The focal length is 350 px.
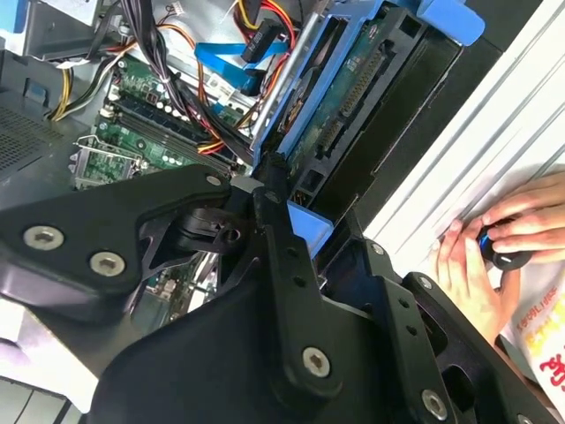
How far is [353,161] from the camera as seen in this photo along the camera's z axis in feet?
0.40

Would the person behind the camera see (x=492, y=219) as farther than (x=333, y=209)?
Yes

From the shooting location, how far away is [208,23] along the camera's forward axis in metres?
0.35

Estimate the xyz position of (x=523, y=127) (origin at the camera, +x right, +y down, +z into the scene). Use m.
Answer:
(0.275, -0.094, 0.393)

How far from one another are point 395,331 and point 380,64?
0.08m

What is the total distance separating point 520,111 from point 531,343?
387mm

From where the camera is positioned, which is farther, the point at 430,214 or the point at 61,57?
the point at 430,214

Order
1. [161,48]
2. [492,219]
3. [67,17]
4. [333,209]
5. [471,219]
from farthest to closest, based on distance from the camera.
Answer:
[471,219]
[492,219]
[161,48]
[67,17]
[333,209]

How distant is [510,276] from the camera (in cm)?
44.3

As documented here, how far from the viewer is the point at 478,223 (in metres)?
0.43

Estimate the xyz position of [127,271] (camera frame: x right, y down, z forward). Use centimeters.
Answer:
(-2.9, 1.2, 6.6)

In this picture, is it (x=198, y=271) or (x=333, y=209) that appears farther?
(x=198, y=271)

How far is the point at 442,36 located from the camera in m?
0.10

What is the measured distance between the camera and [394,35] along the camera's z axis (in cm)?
10.3

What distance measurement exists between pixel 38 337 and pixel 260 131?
20.4 centimetres

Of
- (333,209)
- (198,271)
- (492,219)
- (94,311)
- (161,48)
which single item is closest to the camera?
(94,311)

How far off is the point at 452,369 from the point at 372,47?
99 mm

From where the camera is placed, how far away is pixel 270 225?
0.10 metres

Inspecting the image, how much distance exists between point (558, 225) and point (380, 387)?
16.15 inches

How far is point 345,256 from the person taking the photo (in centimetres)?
12.9

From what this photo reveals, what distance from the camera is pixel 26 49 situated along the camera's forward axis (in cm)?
21.4

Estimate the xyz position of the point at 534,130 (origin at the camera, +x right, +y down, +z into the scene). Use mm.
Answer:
(288, -91, 394)

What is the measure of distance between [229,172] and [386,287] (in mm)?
316
